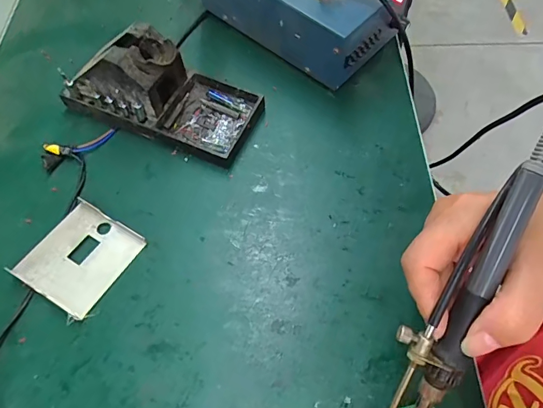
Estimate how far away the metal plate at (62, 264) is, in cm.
30.3
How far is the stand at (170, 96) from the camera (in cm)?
35.2
